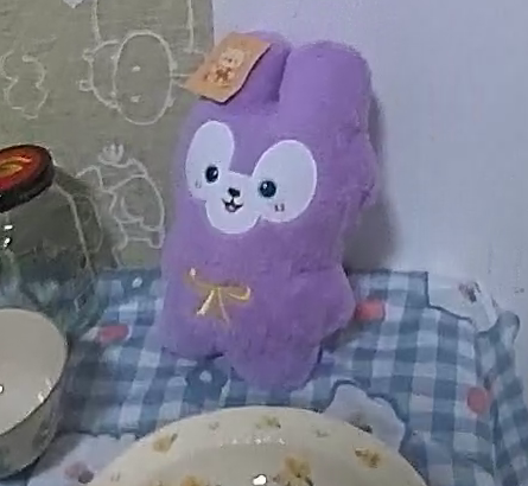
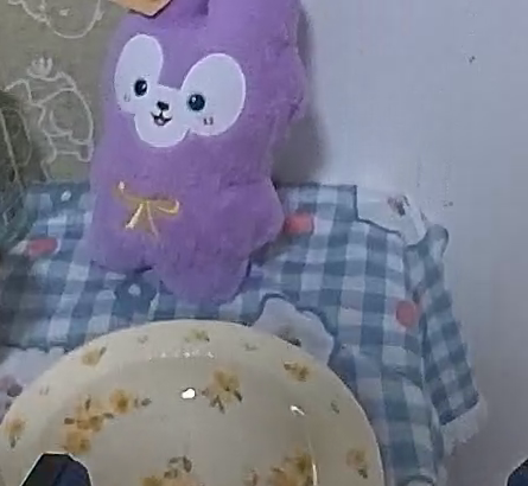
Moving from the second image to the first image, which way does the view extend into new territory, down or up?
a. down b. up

b. up

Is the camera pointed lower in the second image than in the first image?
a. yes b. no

a. yes

